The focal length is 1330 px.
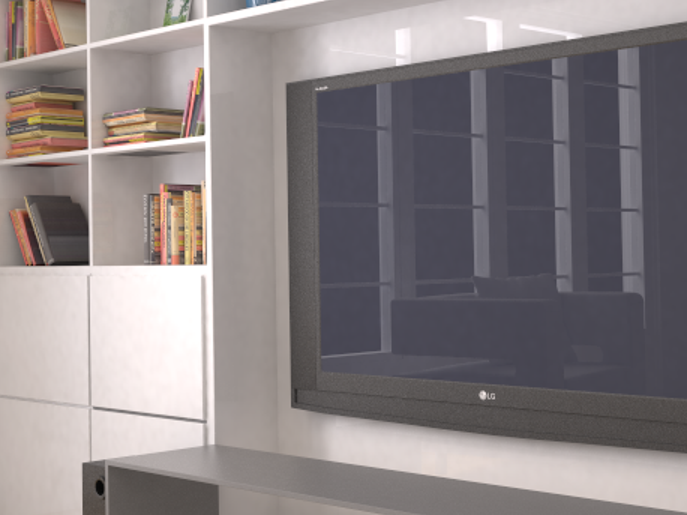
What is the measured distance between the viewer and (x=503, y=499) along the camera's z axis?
3.34 meters

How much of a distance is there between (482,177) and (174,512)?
144 centimetres

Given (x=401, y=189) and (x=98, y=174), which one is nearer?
(x=401, y=189)

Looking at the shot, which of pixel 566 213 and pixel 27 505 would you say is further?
pixel 27 505

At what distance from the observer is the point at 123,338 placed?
15.3 ft

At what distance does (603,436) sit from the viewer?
140 inches

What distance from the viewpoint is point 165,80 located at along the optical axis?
16.2ft

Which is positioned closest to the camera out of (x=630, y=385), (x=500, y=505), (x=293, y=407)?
(x=500, y=505)

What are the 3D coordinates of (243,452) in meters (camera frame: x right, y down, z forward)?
(-0.31, 0.61, 4.15)

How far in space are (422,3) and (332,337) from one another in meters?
1.08

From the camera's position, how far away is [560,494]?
3.39 meters

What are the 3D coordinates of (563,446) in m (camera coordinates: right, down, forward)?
(0.61, 0.52, 3.73)

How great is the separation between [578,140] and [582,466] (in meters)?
0.89

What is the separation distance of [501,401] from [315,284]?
805mm

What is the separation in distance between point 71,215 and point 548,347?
2312 millimetres

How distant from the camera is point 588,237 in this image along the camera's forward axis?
140 inches

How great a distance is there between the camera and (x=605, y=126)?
11.6 feet

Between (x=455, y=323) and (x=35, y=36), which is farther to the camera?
(x=35, y=36)

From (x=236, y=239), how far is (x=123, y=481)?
882 mm

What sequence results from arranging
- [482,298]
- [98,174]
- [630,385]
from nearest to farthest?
[630,385] < [482,298] < [98,174]

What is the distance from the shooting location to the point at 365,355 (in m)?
4.14

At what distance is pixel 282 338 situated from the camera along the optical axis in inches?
178

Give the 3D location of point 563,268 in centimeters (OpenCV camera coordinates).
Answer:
(59, 3, 362)
